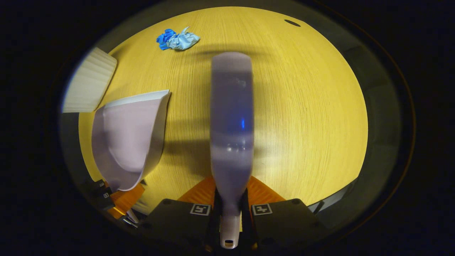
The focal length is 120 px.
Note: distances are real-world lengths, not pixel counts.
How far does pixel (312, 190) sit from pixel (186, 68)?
~303 millimetres
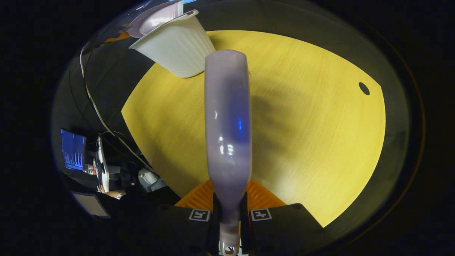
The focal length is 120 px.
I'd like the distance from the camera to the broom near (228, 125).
~84 millimetres
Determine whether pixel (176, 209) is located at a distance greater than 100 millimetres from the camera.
no
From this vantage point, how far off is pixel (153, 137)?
~275 millimetres
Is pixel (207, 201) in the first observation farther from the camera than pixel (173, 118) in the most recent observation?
no
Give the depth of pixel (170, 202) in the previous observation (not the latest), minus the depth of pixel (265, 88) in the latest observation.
-147 millimetres
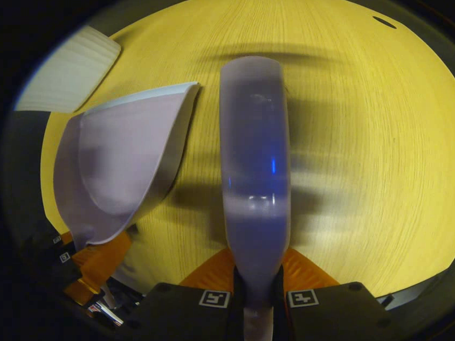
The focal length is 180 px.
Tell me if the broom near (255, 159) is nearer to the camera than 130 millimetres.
yes
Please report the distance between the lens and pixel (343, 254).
~114 millimetres
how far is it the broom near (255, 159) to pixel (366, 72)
~148 millimetres
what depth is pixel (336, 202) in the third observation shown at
~114 millimetres
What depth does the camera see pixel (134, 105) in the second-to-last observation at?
~328 millimetres
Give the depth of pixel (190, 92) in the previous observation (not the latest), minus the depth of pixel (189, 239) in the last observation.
107 millimetres
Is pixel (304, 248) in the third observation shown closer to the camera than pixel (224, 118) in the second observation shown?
no
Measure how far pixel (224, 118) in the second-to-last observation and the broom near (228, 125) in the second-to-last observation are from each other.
~6 millimetres
